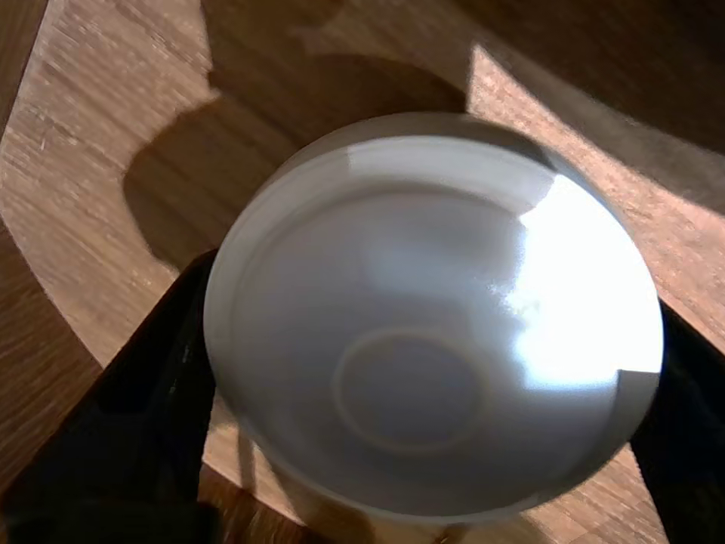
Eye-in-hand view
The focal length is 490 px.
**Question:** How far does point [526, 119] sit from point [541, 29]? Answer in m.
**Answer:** Approx. 0.020 metres.

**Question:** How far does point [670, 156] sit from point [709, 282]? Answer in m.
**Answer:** Approx. 0.035 metres.

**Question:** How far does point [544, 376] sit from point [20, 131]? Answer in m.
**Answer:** Approx. 0.159 metres.

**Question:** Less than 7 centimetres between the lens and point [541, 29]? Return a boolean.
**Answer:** False

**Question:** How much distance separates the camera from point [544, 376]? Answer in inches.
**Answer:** Approx. 2.9 inches.

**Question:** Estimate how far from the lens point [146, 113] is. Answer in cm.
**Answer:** Approx. 13.5 centimetres.

